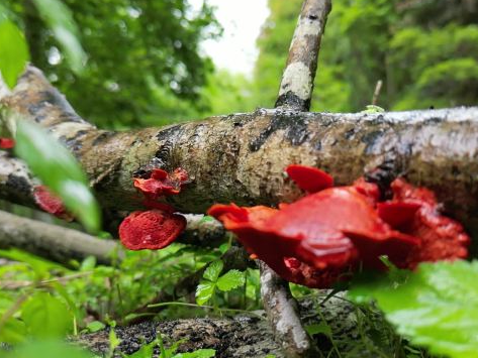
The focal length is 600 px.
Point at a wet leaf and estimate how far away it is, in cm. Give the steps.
Position in the image: (58, 171)
Edges: (18, 121), (99, 227)
Apparent size = √((99 − 18)² + (227 − 121)²) = 133 px
Real size ≈ 3.4 cm
Distance from the camera = focal length × real size ÷ apparent size = 600 × 3.4 ÷ 133 = 15.3 cm
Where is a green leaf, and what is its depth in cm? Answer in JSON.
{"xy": [456, 310], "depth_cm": 19.1}
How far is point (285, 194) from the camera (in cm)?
27.9
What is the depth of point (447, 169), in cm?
23.4
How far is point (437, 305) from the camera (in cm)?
19.7
